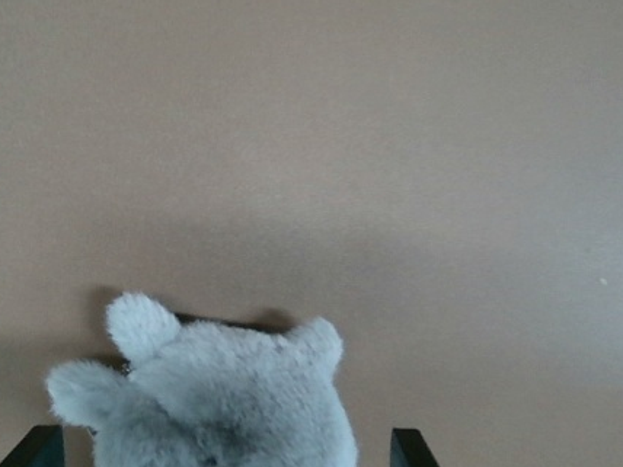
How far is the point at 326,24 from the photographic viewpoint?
9.02 inches

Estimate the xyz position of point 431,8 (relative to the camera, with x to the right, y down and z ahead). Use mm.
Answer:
(51, -97, 249)

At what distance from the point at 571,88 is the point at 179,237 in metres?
0.204

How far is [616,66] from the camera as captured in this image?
11.71 inches

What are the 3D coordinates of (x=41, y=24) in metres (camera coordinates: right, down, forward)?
(-0.092, -0.071, 0.185)

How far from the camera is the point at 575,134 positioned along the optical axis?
29.1 centimetres

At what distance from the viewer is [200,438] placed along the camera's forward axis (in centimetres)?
17.0

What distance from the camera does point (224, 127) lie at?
0.216 meters

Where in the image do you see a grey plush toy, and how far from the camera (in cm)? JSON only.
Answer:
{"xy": [221, 445], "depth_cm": 16.9}

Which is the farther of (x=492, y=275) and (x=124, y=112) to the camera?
(x=492, y=275)

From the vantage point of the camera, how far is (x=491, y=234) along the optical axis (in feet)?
0.906

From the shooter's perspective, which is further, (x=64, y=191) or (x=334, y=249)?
(x=334, y=249)

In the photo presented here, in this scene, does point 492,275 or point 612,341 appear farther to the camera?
point 612,341

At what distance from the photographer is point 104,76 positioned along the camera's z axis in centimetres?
19.6

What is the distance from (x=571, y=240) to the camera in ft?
0.979

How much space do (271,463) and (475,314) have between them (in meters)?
0.145

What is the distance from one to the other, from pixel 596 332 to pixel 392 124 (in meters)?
0.168

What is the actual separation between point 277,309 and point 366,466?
0.090 m
